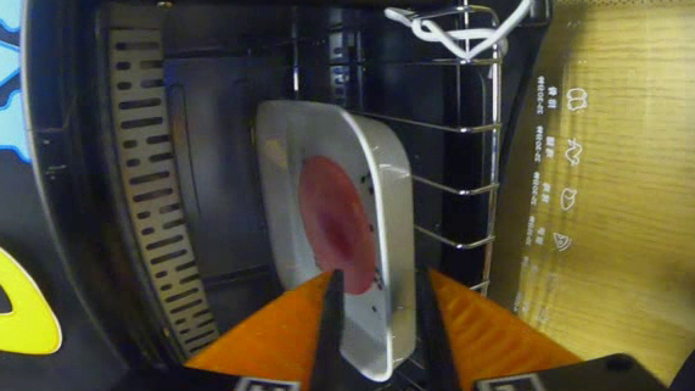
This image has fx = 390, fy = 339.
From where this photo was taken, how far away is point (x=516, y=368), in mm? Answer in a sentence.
From where the picture was taken, point (x=516, y=368) is about 81 millimetres away.
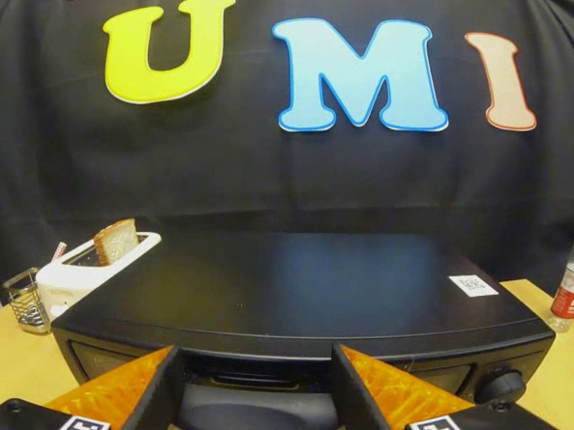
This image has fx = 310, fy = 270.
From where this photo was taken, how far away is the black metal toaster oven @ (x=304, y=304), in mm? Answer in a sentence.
From where the picture was taken, the black metal toaster oven @ (x=304, y=304) is about 186 millimetres away.
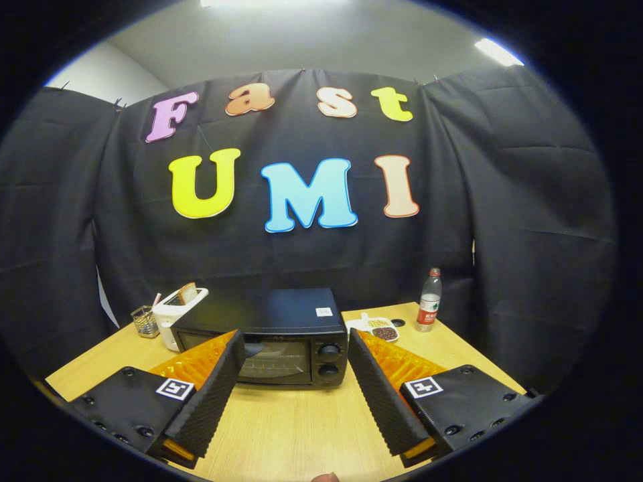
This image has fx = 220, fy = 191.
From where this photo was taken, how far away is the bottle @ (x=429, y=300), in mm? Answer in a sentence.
From where the picture was taken, the bottle @ (x=429, y=300) is about 544 millimetres away.
